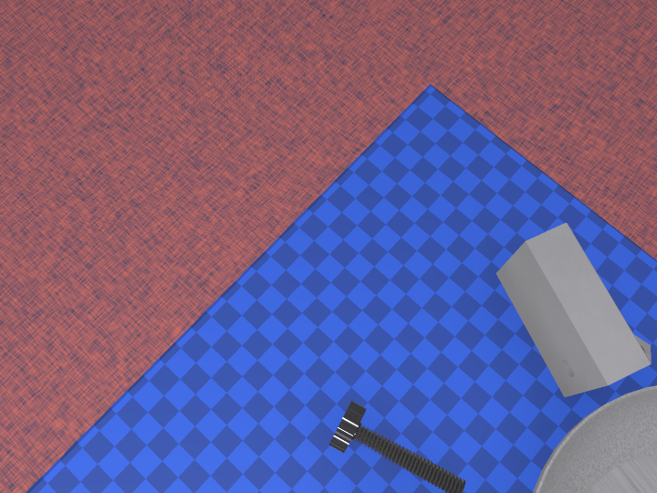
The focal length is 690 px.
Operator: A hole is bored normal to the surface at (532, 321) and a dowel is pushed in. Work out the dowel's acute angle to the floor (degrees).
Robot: Approximately 0°.
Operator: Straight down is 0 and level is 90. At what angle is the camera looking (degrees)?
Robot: Approximately 18°.
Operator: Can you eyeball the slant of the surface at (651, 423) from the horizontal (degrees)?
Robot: Approximately 41°.
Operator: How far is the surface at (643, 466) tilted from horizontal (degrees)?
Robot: Approximately 0°.
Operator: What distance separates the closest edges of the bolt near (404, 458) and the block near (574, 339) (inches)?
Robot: Approximately 2.7in.
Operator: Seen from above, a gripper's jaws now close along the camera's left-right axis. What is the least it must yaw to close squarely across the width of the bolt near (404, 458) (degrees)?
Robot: Approximately 63°.
